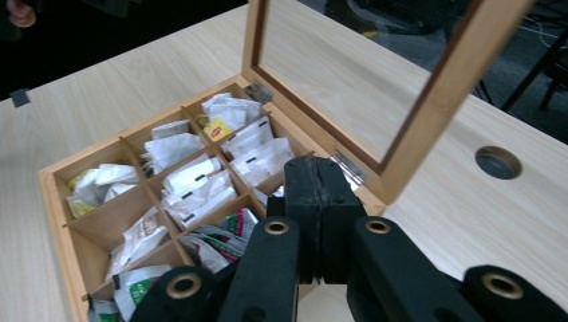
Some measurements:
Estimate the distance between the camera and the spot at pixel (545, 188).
About 31.8 cm

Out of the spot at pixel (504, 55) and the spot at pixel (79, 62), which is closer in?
The spot at pixel (79, 62)

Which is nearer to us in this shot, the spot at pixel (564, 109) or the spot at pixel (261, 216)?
The spot at pixel (261, 216)

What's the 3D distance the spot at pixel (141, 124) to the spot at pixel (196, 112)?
About 5.9 cm

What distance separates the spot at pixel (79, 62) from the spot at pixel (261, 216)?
About 85.9 cm

